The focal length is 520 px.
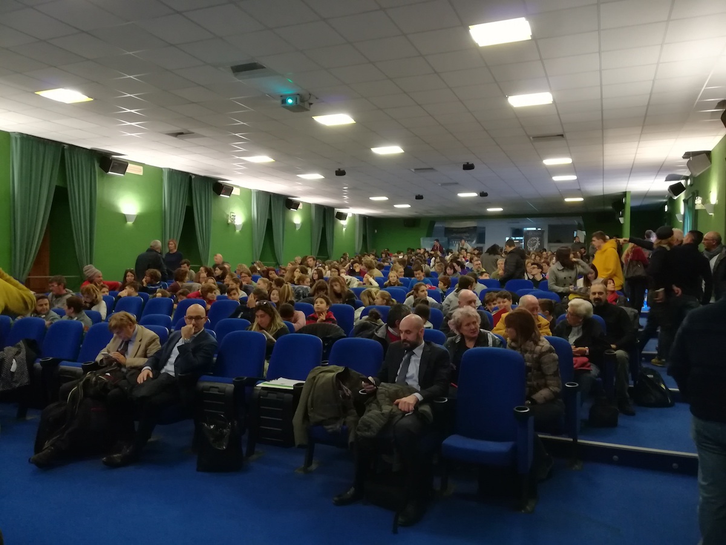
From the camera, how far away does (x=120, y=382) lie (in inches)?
151

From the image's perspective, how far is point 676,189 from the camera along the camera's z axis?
1185 centimetres

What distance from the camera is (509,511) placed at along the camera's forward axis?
9.66 feet

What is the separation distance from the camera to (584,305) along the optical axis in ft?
13.8

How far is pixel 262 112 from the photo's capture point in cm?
679

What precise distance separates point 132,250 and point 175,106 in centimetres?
483

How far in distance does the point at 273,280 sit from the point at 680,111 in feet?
18.3

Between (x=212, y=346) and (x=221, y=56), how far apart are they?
9.22 ft

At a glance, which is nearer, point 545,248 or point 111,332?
point 111,332

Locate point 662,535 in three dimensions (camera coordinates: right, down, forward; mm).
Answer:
(1528, 1343, 2635)

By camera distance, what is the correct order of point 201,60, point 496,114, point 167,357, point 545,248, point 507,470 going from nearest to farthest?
point 507,470 → point 167,357 → point 201,60 → point 496,114 → point 545,248

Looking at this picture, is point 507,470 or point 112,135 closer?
point 507,470

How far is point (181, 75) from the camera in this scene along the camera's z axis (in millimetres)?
5453

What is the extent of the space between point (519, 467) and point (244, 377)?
1982 millimetres

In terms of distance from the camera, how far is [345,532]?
8.95 ft

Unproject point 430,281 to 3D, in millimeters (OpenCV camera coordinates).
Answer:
(1120, 146, 8562)

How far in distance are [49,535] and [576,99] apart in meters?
6.32

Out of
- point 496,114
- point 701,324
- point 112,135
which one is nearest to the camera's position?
point 701,324

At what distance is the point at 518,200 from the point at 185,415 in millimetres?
14430

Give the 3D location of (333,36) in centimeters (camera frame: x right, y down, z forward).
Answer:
(-26, -202, 443)

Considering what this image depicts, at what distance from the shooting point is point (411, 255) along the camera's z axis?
1506 centimetres

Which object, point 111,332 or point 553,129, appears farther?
point 553,129

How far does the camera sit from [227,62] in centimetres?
508
